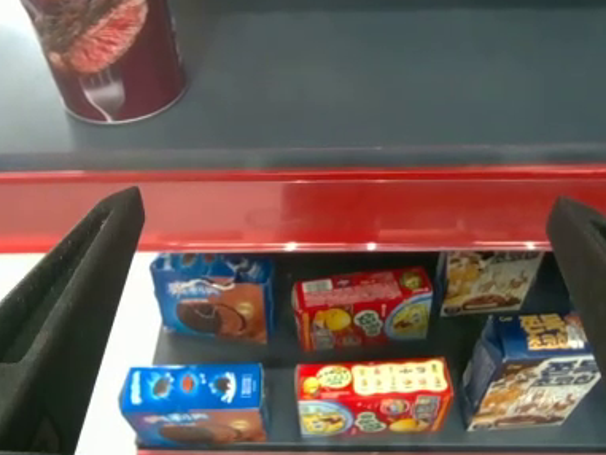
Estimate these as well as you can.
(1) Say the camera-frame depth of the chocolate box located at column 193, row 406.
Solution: Around 46.4cm
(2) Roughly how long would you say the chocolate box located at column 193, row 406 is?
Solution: Around 12.8cm
